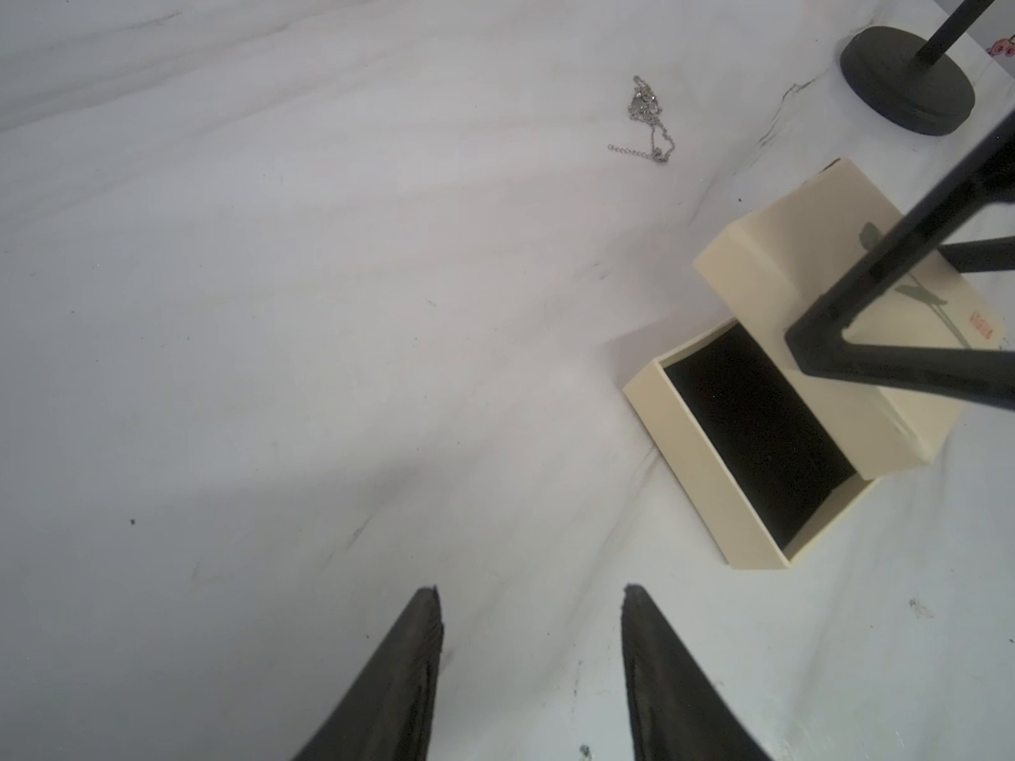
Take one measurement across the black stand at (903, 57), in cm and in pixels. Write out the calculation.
Real size ≈ 10.2 cm
Edges: (845, 47), (958, 67)
Size in the image = sqrt((958 - 845)^2 + (67 - 47)^2) = 115 px
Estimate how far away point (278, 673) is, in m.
0.137
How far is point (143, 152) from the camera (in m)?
0.204
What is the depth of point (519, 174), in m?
0.245
